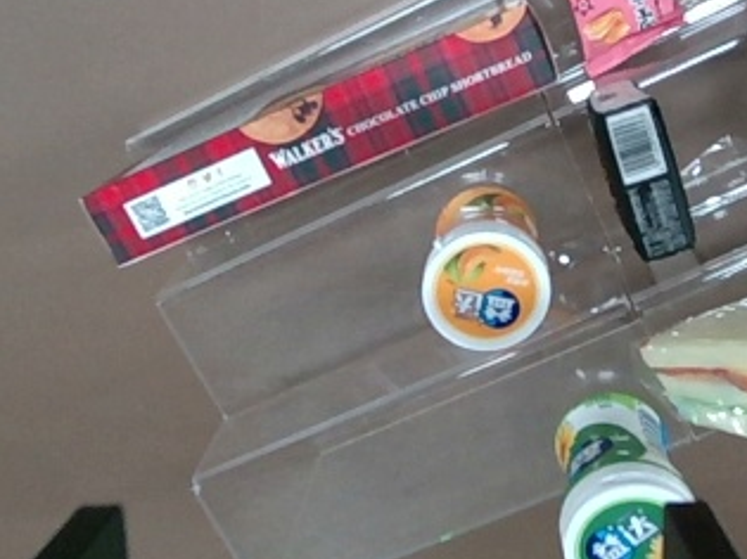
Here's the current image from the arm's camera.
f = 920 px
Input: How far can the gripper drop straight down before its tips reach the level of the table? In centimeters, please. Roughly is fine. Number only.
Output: 40
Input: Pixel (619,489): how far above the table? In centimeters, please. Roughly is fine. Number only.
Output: 23
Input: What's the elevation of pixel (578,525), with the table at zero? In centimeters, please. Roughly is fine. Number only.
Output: 23
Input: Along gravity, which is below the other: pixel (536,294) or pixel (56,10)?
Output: pixel (56,10)
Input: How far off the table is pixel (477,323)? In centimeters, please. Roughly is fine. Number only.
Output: 17
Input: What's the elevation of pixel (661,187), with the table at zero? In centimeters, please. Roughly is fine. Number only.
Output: 14
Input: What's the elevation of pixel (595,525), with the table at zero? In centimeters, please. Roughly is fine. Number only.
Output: 23
